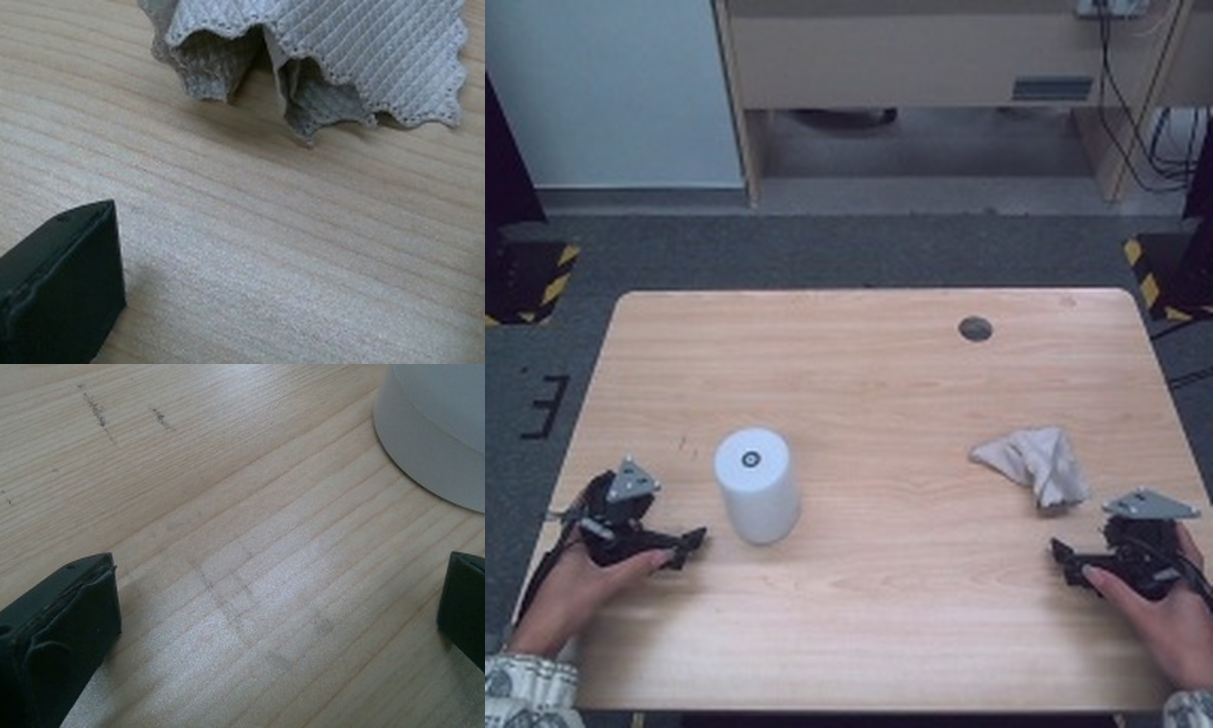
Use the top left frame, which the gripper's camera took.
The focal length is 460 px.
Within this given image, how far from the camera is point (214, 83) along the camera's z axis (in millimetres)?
118

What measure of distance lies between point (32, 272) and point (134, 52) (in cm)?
8.7

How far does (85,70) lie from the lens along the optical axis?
0.134 m

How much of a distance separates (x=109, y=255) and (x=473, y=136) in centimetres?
9.1

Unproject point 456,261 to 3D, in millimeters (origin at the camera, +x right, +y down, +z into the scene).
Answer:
(47, 18, 97)

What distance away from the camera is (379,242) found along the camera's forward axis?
0.101 m

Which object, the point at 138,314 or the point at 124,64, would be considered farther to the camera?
the point at 124,64

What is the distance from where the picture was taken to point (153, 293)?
0.100 metres

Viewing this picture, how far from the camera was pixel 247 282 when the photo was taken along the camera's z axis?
9.9 cm

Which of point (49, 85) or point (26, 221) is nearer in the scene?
point (26, 221)

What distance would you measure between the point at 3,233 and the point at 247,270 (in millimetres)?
57

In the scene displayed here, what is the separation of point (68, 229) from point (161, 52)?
0.177 ft

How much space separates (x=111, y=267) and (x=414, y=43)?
0.094 meters

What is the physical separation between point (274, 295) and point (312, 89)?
2.08 inches

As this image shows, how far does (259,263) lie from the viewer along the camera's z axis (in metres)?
0.101

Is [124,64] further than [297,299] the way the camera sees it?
Yes

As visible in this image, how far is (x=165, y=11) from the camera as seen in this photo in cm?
10.4

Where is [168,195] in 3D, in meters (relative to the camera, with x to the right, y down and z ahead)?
(-0.017, 0.003, 0.112)

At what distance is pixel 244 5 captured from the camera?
95mm

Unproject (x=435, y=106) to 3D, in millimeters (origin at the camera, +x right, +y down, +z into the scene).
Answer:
(50, -20, 116)

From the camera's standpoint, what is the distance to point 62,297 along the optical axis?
0.068 meters
